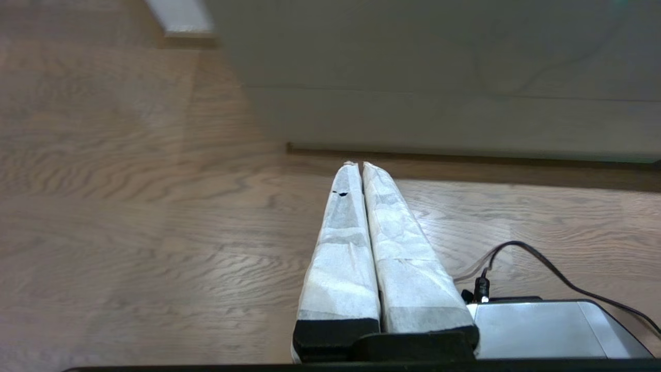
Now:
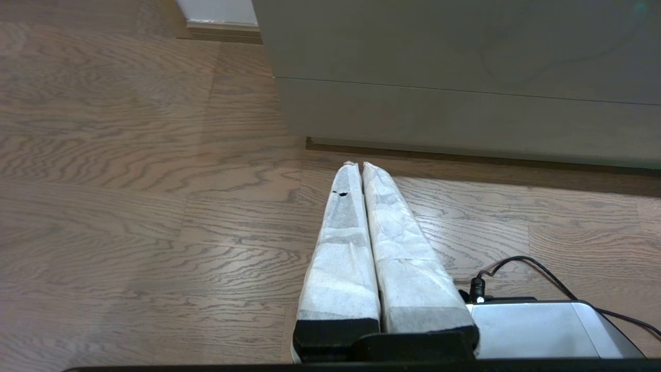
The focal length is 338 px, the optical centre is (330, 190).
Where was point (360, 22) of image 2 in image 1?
[314, 29]
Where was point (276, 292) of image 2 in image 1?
[258, 298]
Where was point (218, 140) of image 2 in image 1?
[199, 148]
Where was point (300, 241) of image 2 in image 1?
[281, 246]
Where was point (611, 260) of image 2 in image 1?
[594, 256]
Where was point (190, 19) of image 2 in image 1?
[167, 29]
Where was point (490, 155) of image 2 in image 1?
[470, 154]
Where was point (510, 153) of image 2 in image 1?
[489, 152]
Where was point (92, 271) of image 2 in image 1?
[75, 283]
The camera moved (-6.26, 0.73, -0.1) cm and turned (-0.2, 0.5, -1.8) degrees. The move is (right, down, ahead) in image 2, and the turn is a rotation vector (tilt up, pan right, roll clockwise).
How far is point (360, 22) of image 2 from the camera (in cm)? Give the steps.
In image 1: (314, 29)
Lens distortion: small
Corrected for the turn = (314, 29) rotated by (0.2, -0.5, 1.8) degrees = (316, 27)
Shift in x = 316 − 360 = -44 px
Pixels from centre = 316 − 330 = -14 px
Depth = (focal length × move right − pixels from centre × move ahead) / shift = (338 × (-6.26) − (-14) × (-0.1)) / (-44) = (-2115.88 − 1.4) / (-44) = -2117.28 / (-44) = 48.1 cm
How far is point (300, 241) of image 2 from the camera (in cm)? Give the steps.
In image 1: (281, 246)
Lens distortion: small
Corrected for the turn = (281, 246) rotated by (0.2, -0.5, 1.8) degrees = (276, 243)
Shift in x = 276 − 300 = -24 px
Pixels from centre = 276 − 330 = -54 px
Depth = (focal length × move right − pixels from centre × move ahead) / shift = (338 × (-6.26) − (-54) × (-0.1)) / (-24) = (-2115.88 − 5.4) / (-24) = -2121.28 / (-24) = 88.4 cm
